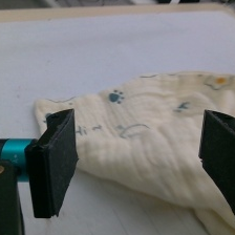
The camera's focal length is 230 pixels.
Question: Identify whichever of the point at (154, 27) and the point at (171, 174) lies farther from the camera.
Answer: The point at (154, 27).

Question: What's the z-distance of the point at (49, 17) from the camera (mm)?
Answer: 315 millimeters.

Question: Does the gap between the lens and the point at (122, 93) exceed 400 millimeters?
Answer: No.

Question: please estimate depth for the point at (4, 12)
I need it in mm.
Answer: 300 millimeters.

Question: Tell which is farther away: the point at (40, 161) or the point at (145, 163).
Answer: The point at (145, 163).

